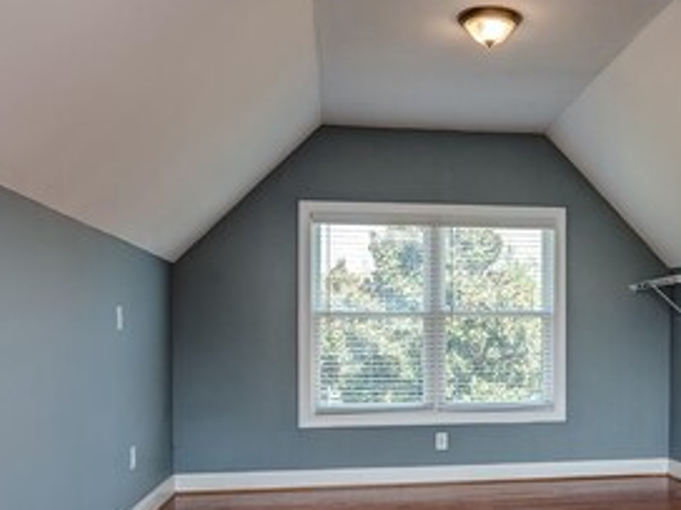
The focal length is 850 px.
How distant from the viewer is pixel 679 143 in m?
4.34

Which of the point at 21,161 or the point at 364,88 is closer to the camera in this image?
the point at 21,161

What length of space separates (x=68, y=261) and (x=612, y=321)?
11.9 ft

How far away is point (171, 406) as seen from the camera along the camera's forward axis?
18.7 feet

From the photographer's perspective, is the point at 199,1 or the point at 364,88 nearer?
the point at 199,1

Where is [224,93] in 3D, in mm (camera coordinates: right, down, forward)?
(-462, -668, 3902)

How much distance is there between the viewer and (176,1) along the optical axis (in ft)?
9.62

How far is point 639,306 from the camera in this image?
228 inches

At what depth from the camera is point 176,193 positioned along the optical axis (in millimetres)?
4586

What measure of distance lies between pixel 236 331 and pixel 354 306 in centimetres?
78

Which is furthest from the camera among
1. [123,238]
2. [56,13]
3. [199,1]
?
[123,238]

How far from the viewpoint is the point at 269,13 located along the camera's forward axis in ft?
11.6

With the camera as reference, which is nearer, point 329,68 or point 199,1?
point 199,1

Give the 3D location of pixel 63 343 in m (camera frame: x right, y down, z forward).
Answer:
(-1.09, 0.38, 3.72)

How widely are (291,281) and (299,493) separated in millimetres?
1400

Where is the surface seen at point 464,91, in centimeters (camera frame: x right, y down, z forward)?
(73, -93, 497)

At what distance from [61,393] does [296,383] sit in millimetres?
2269

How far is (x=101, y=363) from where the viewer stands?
13.8 ft

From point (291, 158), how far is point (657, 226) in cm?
247

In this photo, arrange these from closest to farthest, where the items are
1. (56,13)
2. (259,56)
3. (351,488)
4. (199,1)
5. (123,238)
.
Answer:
(56,13)
(199,1)
(259,56)
(123,238)
(351,488)

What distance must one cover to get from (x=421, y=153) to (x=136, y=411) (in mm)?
2488

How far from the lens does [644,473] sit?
5.63 meters

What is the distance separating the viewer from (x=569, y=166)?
5875 millimetres
